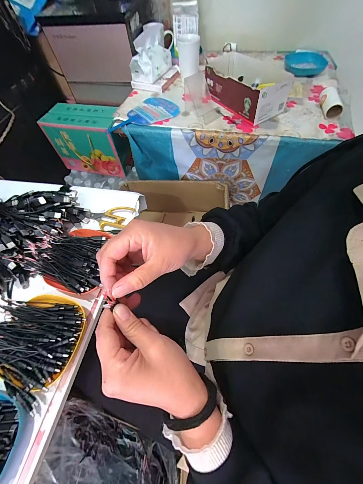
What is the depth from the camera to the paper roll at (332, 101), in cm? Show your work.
Opposite edges: (331, 86), (331, 119)
Physical size parallel to the image plane ≈ 9.8 cm
Apparent size = 119 - 86 = 33 px
Focal length ≈ 210 px
Depth = focal length * physical size / apparent size = 210 * 9.8 / 33 = 62.4 cm
